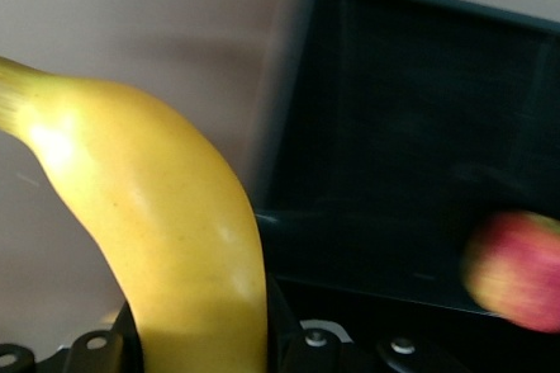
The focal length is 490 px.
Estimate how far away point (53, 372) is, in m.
0.113
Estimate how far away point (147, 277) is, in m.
0.115
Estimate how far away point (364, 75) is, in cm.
31.5
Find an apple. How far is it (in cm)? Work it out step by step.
Location: (531, 268)
Edges: (509, 320), (557, 220)
Size in pixels = √((557 - 509)² + (320 - 220)²) = 111 px
Actual size ≈ 7.3 cm
Distance from the camera = focal length × actual size / size in pixels = 490 × 7.3 / 111 = 32.2 cm
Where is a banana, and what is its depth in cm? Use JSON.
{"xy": [142, 179], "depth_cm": 11.4}
